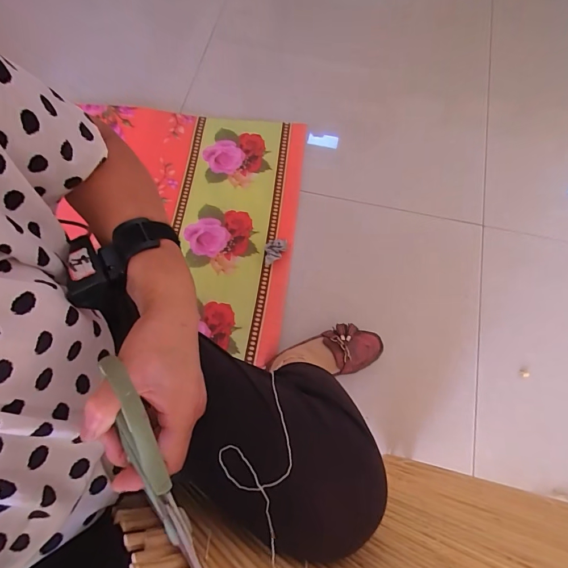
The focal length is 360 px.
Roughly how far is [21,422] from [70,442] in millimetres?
60

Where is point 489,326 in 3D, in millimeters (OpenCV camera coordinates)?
(448, 93, 794)

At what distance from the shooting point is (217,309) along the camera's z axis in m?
0.781

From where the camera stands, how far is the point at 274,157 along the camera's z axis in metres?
0.931

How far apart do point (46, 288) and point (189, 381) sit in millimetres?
128

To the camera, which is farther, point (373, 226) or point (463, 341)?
point (373, 226)

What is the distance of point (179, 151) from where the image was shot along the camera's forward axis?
92.5cm

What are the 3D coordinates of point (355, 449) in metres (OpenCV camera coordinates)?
(0.058, 0.135, 0.297)

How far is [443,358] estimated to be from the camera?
791 millimetres

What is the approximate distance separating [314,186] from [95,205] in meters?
0.661

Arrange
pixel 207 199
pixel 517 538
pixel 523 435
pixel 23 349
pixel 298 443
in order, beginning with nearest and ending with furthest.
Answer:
1. pixel 23 349
2. pixel 298 443
3. pixel 517 538
4. pixel 523 435
5. pixel 207 199

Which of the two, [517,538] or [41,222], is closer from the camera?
[41,222]

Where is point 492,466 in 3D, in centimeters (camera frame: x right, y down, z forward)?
(40.1, 35.1, 70.3)

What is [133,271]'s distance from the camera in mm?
316

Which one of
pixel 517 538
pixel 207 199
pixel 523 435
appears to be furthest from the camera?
pixel 207 199

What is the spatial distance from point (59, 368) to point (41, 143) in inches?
6.96

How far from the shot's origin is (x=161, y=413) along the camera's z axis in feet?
0.832

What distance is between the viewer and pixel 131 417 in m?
0.223

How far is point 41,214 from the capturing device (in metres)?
0.302

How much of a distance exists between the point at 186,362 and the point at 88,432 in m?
0.076

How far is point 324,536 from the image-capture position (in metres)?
0.280

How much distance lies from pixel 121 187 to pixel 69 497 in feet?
0.878
